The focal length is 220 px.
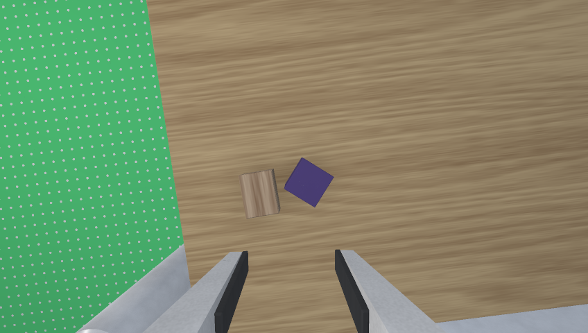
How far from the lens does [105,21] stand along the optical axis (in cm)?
102.5

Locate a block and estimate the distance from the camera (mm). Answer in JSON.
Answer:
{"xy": [259, 193], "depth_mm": 265}

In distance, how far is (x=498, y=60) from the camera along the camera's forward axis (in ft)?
0.944

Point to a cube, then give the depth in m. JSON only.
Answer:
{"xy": [308, 182], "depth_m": 0.252}

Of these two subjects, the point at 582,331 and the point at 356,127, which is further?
the point at 582,331

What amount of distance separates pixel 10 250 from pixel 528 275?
1935 millimetres

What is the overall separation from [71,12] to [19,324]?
1574 millimetres

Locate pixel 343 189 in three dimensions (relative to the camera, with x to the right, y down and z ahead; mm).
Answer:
(68, 32, 295)

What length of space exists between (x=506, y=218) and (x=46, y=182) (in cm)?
169.5

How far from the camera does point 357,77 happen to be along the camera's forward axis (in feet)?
0.942

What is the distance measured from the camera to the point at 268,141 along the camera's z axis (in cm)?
29.1

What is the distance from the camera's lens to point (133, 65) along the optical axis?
1.038 m

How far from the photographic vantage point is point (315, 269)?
301 mm

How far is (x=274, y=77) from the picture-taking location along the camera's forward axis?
286 mm

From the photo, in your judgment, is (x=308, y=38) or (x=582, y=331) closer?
(x=308, y=38)

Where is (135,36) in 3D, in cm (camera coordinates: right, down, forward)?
(-75.5, -62.0, 103.0)

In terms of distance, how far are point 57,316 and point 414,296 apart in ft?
5.552

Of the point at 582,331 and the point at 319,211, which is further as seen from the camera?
the point at 582,331

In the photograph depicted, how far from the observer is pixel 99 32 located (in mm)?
1028
